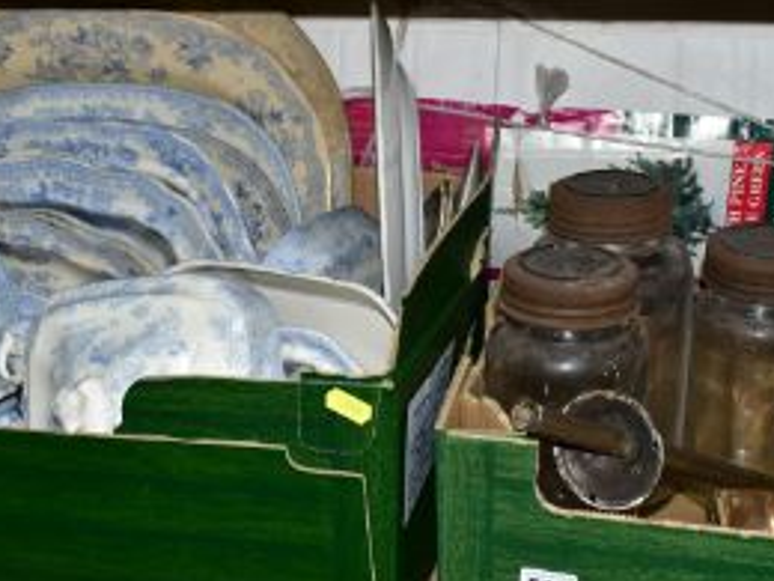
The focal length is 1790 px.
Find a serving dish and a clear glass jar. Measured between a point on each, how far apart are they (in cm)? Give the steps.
Serving dish: at (72, 198), depth: about 125.5 cm
Clear glass jar: at (656, 263), depth: about 121.3 cm
Gap in the image plane: about 40.5 cm
Depth gap = 125.5 - 121.3 = 4.2 cm
Straight-line distance = sqrt(gap in the image plane^2 + depth gap^2) = sqrt(40.5^2 + 4.2^2) = 40.7 cm
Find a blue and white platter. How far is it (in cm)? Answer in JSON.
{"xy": [111, 61], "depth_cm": 134.1}
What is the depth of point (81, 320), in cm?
112.4
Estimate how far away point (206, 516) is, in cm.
105.7
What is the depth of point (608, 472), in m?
1.061
